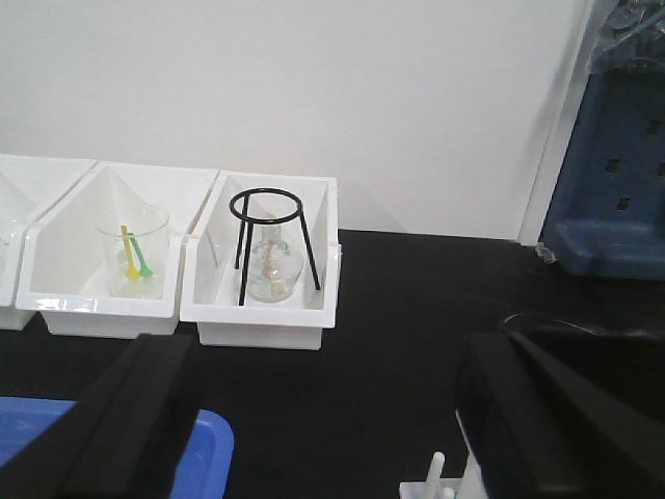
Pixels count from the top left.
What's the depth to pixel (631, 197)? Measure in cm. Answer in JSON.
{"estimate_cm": 72.8}
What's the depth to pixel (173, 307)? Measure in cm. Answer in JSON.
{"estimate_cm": 50.6}
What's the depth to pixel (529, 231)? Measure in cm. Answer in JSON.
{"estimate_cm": 77.8}
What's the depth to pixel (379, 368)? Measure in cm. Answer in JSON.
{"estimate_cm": 54.1}
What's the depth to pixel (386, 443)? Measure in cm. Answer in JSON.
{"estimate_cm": 46.3}
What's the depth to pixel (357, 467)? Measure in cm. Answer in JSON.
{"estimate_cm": 44.1}
